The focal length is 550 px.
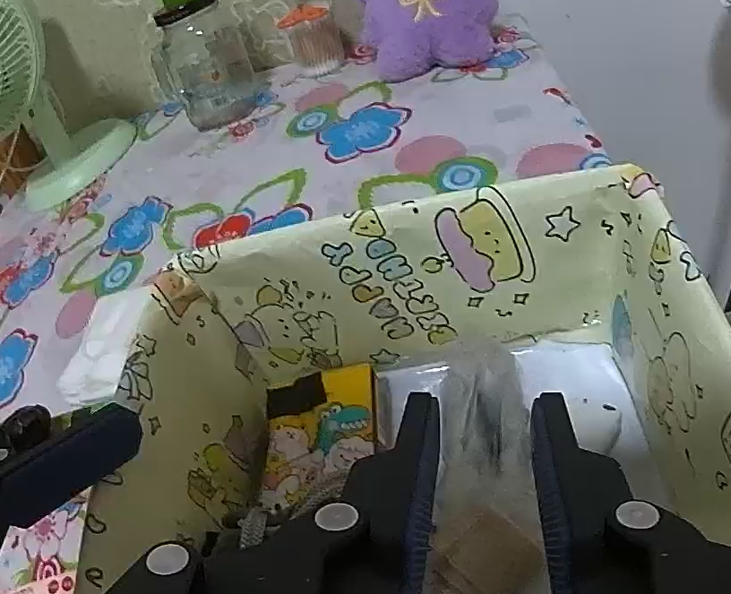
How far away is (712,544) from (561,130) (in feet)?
1.206

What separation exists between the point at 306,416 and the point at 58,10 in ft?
2.230

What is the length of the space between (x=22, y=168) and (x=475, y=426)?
2.570ft

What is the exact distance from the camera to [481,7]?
1.560ft

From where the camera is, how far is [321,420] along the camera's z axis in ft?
0.737

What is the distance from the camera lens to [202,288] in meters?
0.224

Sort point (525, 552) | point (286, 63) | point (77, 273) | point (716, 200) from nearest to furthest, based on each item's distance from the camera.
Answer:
point (525, 552)
point (77, 273)
point (286, 63)
point (716, 200)

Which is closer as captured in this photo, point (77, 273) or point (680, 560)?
point (680, 560)

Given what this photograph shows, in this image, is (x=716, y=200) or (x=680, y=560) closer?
(x=680, y=560)

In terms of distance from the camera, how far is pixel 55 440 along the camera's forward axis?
0.454 ft

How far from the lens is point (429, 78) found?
0.501m

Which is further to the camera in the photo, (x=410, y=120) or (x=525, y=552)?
(x=410, y=120)

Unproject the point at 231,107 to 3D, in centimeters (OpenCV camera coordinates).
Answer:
(-14.7, -19.4, 54.5)

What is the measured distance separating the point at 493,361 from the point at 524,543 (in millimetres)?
85

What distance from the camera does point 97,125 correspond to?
25.61 inches

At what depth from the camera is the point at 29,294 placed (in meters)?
0.457

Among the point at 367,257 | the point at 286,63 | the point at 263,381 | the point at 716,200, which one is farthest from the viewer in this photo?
the point at 716,200

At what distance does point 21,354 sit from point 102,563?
1.096 ft

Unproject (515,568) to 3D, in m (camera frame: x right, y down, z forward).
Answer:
(0.048, 0.095, 0.171)

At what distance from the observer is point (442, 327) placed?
23.1cm

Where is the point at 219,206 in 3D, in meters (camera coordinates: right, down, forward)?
(-0.123, -0.072, 0.442)

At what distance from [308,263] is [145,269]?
9.91 inches

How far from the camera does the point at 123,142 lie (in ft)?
2.011
